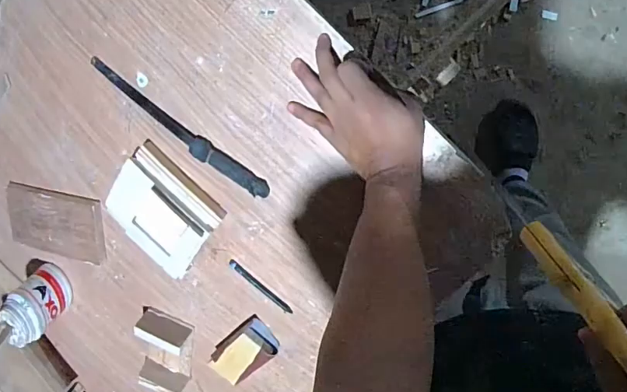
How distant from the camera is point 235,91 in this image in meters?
0.549

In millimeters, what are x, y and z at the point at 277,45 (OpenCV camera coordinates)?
(-49, -166, 522)

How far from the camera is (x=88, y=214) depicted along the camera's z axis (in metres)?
0.655

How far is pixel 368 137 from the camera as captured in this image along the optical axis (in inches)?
18.69

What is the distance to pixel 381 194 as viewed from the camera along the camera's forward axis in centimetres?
43.7

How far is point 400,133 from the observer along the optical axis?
462 mm

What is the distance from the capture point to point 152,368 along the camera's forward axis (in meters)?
0.699

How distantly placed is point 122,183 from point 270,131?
0.207 m

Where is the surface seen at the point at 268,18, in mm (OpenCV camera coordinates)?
(-62, -194, 515)

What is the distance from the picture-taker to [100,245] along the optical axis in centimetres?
67.0

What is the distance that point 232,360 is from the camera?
0.662m

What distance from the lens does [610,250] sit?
1.228m

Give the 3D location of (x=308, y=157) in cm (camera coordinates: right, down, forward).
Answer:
(-0.7, -4.3, 55.2)
